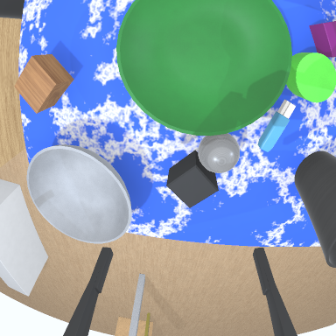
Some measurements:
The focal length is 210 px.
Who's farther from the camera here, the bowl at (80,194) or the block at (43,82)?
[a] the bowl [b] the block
a
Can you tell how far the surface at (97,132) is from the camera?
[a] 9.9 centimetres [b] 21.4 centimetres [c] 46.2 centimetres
b
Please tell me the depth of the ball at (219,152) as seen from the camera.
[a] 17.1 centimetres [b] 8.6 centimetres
a
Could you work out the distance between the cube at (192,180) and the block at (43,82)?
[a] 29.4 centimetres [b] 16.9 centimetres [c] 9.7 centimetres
b
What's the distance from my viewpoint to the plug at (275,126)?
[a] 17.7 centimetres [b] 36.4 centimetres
a
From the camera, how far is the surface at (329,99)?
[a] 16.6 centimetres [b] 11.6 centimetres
a
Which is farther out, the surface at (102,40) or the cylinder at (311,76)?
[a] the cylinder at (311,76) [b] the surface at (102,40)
b
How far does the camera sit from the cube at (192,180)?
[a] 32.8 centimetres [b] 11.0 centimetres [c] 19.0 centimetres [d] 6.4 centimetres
c
